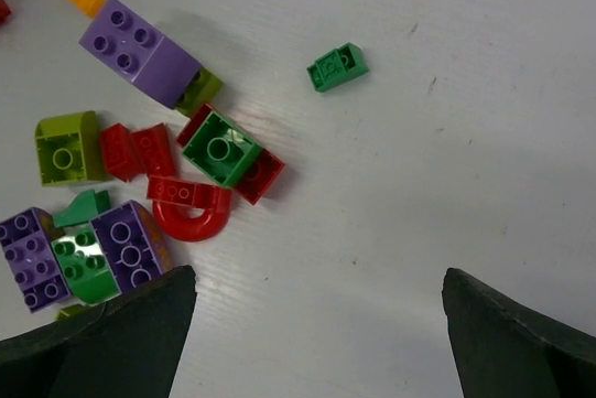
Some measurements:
[request] If the camera were pointing due south, would the small green brick at <342, 65> be east or west of the purple brick at <131, 46>?
[reply] west
[request] To close the gap between the small green brick at <342, 65> and the purple brick at <131, 46> by moving only the small green brick at <342, 65>, which way should the arm slide it in the image, left or right?
[reply] left
